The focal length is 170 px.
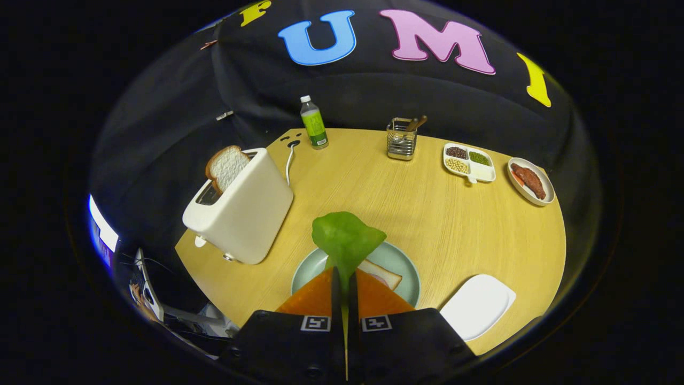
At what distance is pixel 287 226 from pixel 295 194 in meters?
0.107

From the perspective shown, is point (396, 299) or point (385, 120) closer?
point (396, 299)

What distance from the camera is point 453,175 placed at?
387 millimetres

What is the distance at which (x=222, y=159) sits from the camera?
0.746 ft

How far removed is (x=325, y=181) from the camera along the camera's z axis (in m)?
0.453

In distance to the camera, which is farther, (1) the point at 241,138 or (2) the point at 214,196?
(1) the point at 241,138

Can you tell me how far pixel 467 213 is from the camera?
308 millimetres

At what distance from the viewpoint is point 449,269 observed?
24.2cm

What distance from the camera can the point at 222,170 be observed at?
22.7 centimetres

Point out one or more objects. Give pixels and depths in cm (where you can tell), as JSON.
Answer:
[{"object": "wire cutlery holder", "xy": [402, 139]}, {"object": "white tray", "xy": [477, 305]}, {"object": "bench", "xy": [427, 214], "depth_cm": 33.0}, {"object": "leafy greens", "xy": [346, 239]}, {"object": "pale blue-green round plate", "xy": [403, 267], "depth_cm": 24.9}, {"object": "white toaster", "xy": [241, 208], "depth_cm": 24.1}]

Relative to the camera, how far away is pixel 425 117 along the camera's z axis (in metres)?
0.308

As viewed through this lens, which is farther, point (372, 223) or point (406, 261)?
point (372, 223)

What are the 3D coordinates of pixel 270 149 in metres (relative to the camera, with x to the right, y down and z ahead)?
(-0.317, -0.238, 0.657)

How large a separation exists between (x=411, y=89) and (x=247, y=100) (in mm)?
792

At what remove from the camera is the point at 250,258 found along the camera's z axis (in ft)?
0.893

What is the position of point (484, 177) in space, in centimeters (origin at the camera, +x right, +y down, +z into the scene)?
(35.6, -6.7, 34.7)

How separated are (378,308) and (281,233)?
1.040 ft

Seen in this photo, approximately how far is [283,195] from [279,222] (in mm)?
66
